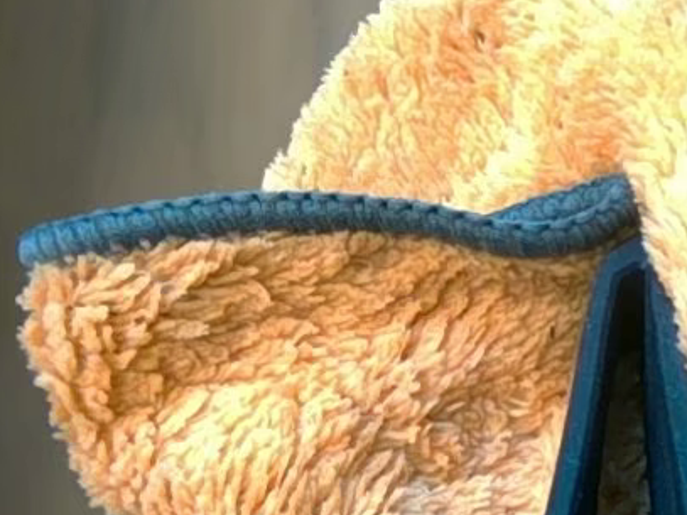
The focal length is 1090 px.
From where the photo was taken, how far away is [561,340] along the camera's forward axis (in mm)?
135

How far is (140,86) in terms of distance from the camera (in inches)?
9.33

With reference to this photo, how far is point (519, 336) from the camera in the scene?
13.6cm

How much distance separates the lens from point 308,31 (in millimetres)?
195

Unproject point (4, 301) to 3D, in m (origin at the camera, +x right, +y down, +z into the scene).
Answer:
(-0.079, 0.011, 0.291)

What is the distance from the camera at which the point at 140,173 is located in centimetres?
24.1

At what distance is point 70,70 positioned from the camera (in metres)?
0.257

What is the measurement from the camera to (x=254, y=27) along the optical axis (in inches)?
8.14

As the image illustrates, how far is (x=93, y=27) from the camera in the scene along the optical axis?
0.248 meters

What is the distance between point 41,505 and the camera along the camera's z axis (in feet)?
0.943

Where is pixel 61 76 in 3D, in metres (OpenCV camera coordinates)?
(-0.059, -0.039, 0.260)
